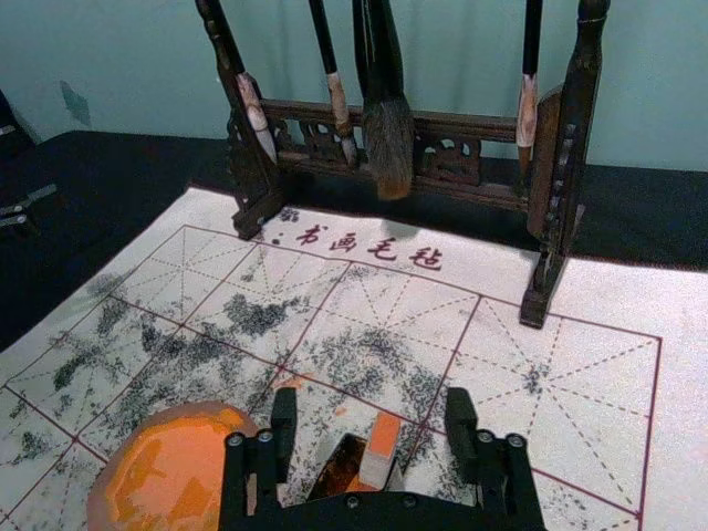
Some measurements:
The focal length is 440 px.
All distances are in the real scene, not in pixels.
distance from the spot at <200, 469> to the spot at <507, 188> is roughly 9.3 inches
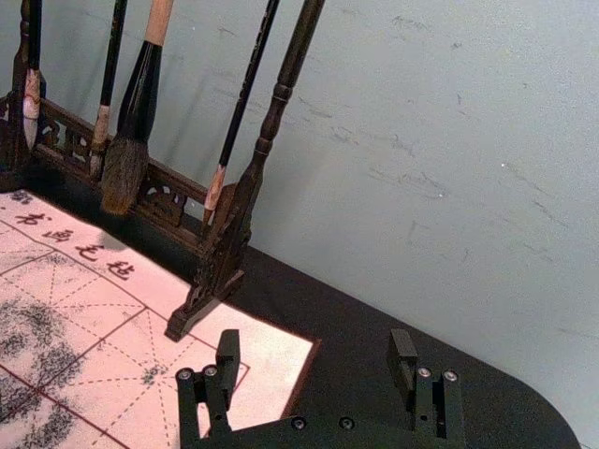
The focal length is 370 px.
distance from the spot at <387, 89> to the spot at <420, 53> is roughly 1.6 inches
